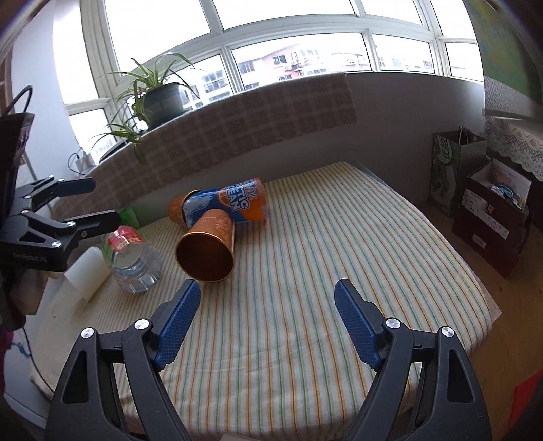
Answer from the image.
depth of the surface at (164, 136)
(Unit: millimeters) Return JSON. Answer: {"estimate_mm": 377}
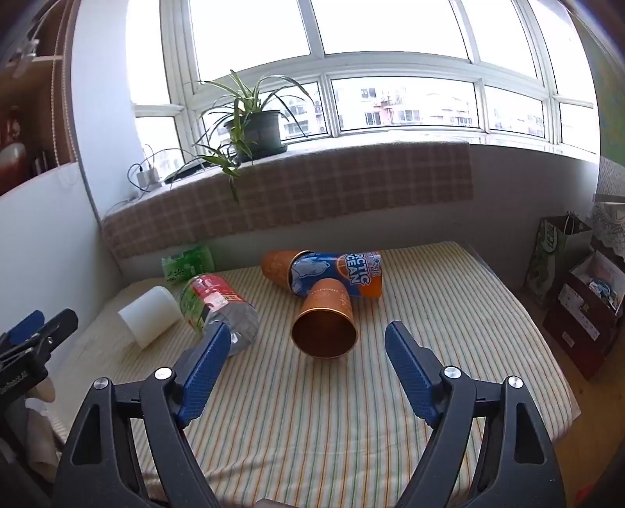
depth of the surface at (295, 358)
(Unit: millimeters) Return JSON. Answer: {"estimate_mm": 265}
